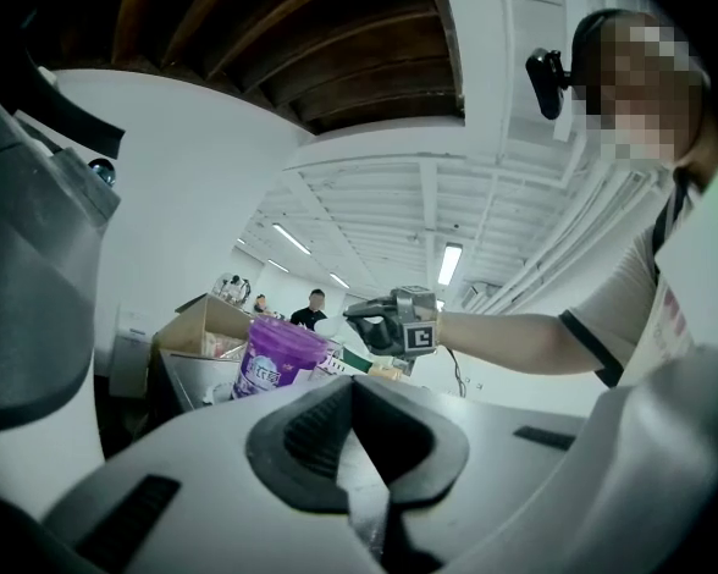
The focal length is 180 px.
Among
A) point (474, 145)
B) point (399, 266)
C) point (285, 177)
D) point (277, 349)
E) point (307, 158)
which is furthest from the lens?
point (399, 266)

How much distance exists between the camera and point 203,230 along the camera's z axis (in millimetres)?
939

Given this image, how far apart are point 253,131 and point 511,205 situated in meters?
2.271

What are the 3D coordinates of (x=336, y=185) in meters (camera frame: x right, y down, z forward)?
(-0.277, -1.289, 2.135)

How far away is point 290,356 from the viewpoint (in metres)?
0.281

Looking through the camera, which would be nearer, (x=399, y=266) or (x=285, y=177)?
(x=285, y=177)

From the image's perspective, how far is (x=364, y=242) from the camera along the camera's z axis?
10.968 feet

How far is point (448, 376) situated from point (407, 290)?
15.152 feet

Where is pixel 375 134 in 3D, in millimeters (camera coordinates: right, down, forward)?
(130, -1115, 1123)

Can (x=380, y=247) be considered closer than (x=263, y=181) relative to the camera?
No

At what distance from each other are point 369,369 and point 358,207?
4186mm

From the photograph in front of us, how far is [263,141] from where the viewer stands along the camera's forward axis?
1.046m

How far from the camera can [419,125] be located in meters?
0.968

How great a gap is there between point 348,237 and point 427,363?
11.496 feet

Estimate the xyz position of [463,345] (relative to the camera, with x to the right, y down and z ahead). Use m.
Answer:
(0.178, 0.099, 0.284)

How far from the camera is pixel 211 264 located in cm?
108.3

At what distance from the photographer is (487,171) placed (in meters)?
0.979

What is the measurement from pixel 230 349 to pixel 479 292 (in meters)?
3.491

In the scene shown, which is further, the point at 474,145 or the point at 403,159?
the point at 403,159

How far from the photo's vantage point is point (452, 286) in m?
3.335

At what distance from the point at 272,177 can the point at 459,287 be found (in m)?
3.516

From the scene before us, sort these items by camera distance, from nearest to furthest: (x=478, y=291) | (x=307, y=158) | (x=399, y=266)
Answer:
(x=307, y=158) → (x=478, y=291) → (x=399, y=266)

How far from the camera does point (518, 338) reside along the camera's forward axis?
8.99 inches
